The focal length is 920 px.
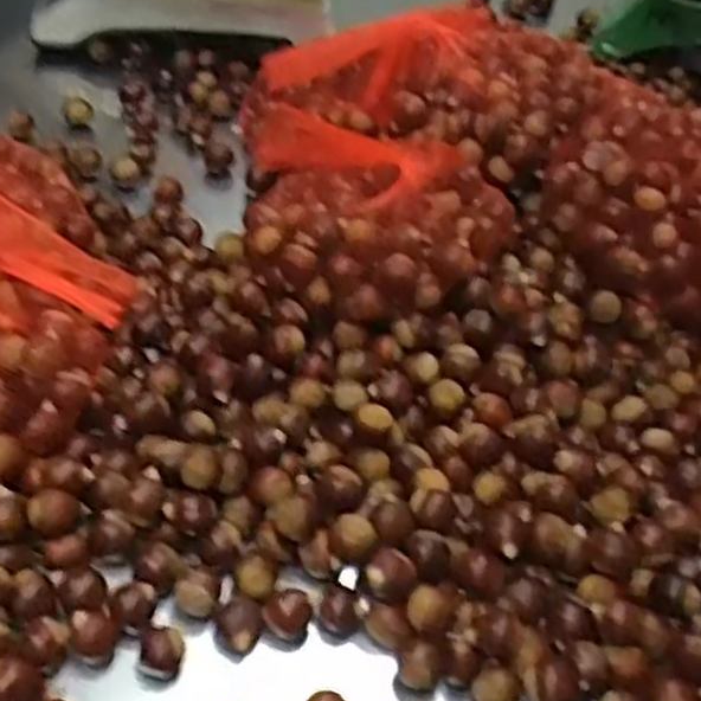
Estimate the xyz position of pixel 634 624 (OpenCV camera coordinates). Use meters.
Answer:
(0.130, 0.126, 0.441)

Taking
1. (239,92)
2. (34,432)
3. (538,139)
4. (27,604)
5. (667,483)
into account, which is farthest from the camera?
(239,92)

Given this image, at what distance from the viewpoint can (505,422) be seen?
511 mm

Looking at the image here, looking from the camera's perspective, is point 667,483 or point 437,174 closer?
point 667,483

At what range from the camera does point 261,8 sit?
75.4cm

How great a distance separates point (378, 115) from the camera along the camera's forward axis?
678 mm

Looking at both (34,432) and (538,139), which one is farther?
(538,139)

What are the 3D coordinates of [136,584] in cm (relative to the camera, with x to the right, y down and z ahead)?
(-10.1, 11.0, 42.9)

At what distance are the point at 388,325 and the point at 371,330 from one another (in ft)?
0.04

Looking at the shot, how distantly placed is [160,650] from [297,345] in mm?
185

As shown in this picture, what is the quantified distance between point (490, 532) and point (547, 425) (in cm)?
8.3

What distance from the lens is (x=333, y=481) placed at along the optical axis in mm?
463

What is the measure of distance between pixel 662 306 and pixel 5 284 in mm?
403

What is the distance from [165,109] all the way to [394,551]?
1.562 ft

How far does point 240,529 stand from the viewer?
1.511 feet

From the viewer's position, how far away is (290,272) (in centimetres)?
54.2

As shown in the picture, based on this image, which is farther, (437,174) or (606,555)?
(437,174)

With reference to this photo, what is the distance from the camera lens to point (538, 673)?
1.363 ft

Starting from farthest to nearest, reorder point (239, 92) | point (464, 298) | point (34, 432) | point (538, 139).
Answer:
point (239, 92) → point (538, 139) → point (464, 298) → point (34, 432)

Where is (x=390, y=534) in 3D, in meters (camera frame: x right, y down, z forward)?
(0.019, 0.089, 0.453)

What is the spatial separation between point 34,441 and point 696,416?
373mm

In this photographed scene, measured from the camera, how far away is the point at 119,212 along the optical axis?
63.1cm

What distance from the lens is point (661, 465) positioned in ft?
1.73
